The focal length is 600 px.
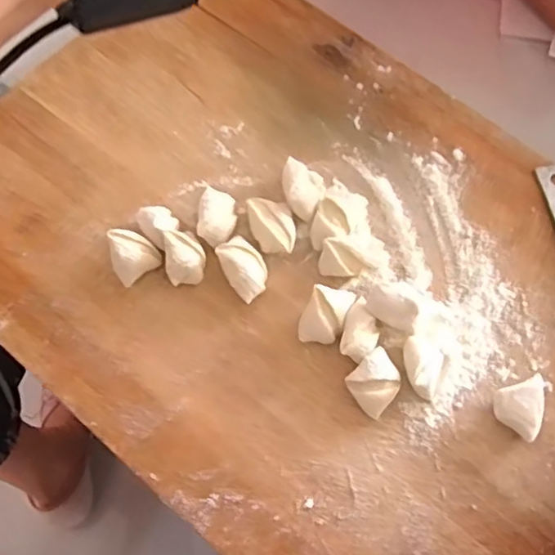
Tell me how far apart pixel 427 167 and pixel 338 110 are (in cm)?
7.1

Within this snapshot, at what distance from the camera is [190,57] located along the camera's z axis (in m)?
0.44

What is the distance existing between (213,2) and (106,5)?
0.16 meters

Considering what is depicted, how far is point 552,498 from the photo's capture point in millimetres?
296

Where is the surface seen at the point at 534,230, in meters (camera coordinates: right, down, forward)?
(0.157, -0.028, 0.361)

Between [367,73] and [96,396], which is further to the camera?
[367,73]

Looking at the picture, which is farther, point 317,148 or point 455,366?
point 317,148

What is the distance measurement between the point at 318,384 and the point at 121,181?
18.1cm

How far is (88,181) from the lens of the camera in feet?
1.30

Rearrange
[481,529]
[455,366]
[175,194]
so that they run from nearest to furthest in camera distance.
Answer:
[481,529] < [455,366] < [175,194]

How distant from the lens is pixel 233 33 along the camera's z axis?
442 mm

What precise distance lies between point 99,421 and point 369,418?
0.486 ft

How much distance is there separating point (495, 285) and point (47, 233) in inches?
10.65

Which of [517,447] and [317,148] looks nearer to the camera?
[517,447]

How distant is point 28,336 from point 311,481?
18.3 centimetres

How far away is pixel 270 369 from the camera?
33.8cm

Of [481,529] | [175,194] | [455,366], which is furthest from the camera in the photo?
[175,194]

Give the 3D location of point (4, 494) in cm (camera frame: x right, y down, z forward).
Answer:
(-35.0, 28.2, 78.1)

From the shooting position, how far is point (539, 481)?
0.980 ft

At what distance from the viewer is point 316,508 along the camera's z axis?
30.4 centimetres

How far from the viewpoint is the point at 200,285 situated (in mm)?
364

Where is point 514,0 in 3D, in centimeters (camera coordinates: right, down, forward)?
(18.2, -21.0, 47.4)

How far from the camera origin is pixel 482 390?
32.1 cm
